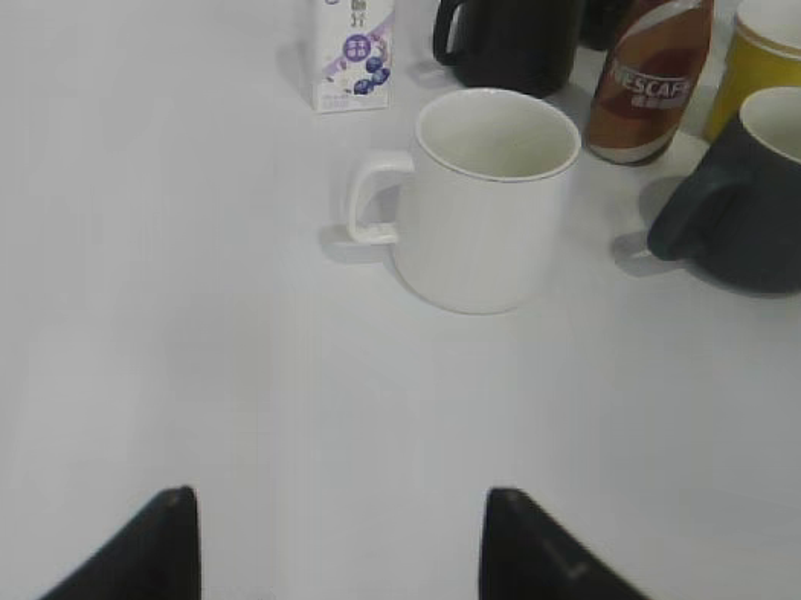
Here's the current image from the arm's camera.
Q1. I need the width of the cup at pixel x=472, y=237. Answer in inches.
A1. 4.1 inches.

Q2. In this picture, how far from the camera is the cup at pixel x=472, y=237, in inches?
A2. 14.6 inches.

